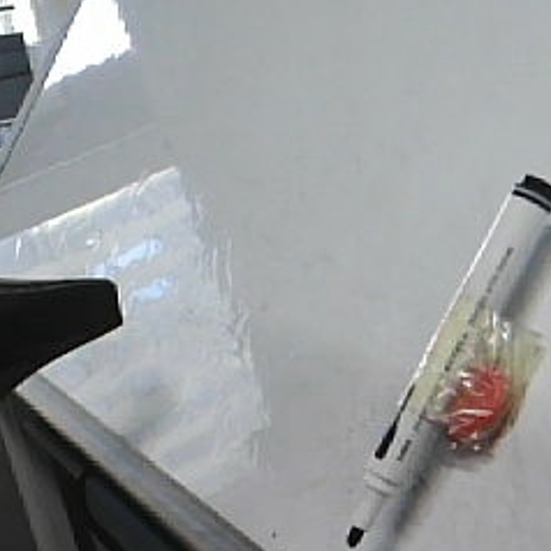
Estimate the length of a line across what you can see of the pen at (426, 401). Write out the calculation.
Actual size ≈ 14.9 cm
Opposite edges: (351, 547), (541, 182)
Size in the image = √((541 - 351)² + (547 - 182)²) = 411 px
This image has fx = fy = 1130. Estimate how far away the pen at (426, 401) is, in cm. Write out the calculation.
Depth = focal length · actual size / size in the image = 1130 · 14.9 / 411 = 41.0 cm
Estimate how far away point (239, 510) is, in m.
0.499
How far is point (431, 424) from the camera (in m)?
0.402
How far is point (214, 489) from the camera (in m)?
0.521
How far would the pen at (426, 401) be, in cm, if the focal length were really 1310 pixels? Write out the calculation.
Depth = focal length · actual size / size in the image = 1310 · 14.9 / 411 = 47.5 cm
